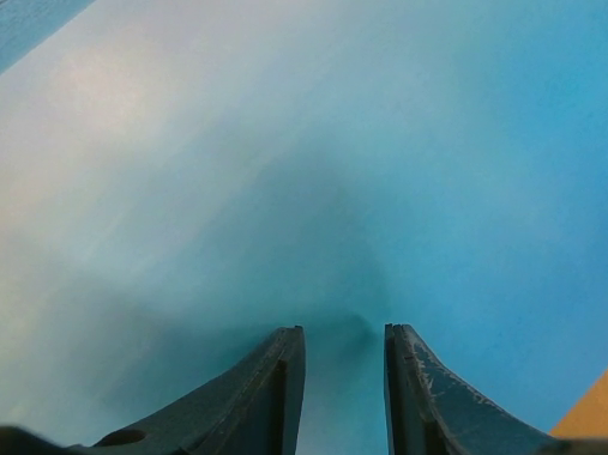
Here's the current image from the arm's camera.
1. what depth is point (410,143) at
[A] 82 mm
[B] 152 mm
B
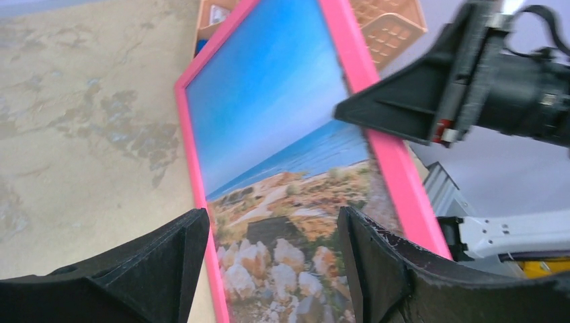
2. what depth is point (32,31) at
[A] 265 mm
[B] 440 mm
B
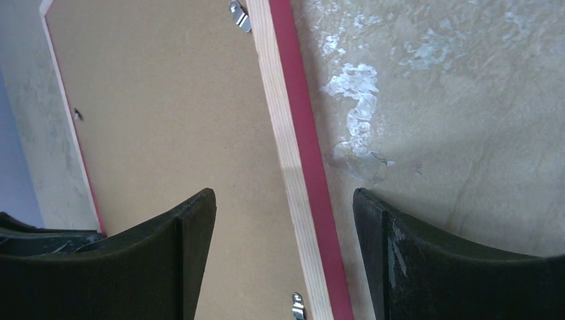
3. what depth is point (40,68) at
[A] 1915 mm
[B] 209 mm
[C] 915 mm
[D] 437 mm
D
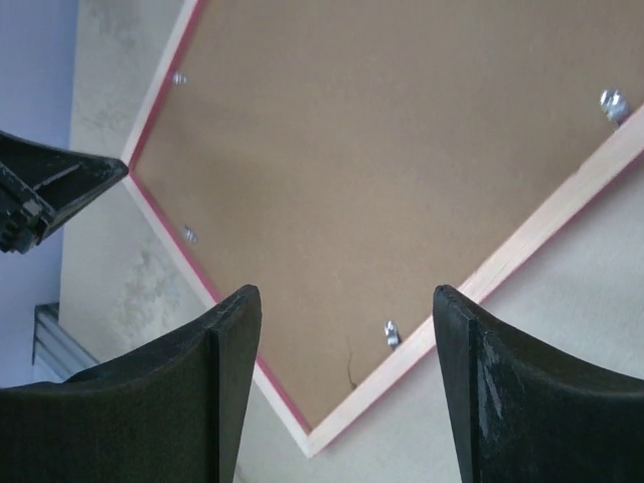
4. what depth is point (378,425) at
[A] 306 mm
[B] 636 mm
A
